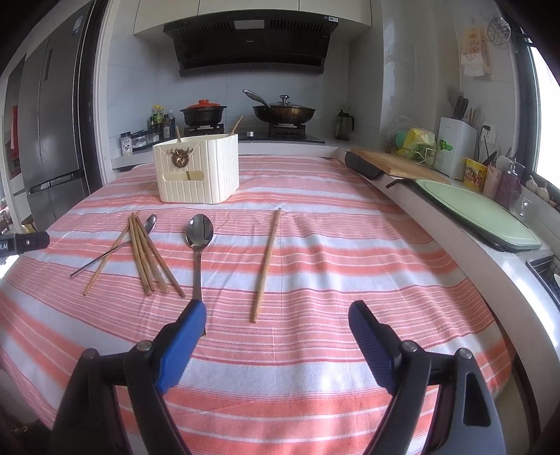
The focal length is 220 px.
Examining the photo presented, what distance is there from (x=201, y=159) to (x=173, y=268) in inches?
8.40

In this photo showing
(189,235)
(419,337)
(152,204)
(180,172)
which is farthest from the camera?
(152,204)

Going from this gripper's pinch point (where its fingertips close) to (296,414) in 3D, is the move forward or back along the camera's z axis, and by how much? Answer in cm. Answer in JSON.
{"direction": "back", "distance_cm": 2.0}

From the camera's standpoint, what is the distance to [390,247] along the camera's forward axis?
289 mm

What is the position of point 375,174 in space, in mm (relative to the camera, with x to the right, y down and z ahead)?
(253, -173, 488)

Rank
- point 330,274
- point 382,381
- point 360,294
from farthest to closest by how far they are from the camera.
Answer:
point 330,274 > point 360,294 > point 382,381

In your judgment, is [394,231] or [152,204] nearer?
[394,231]

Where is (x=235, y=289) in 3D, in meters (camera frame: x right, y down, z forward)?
(-0.042, 0.050, 0.218)

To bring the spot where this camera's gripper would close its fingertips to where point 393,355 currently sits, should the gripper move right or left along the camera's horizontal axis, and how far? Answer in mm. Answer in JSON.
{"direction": "right", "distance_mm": 42}

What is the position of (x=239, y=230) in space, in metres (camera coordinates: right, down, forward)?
(-0.055, -0.017, 0.322)

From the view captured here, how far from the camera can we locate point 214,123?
970mm

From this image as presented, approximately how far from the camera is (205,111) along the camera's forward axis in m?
0.888

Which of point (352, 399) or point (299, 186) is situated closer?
point (352, 399)

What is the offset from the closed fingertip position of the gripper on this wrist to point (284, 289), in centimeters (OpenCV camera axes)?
(0.7, 1.3, 9.2)

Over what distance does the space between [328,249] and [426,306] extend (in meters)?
0.147

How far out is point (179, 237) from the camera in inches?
11.82

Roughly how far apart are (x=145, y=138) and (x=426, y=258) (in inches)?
48.36

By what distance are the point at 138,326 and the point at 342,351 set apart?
0.612ft

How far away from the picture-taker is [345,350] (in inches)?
6.14

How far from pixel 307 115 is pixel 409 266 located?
0.941 metres

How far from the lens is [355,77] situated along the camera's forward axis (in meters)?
0.949

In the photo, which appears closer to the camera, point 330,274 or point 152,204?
point 330,274

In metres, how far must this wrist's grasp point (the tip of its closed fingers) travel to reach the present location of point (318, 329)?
0.071

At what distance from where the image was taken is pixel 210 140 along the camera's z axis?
0.333m

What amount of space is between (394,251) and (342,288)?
0.399 ft

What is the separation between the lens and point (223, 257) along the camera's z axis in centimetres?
26.4

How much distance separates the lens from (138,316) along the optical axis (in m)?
0.173
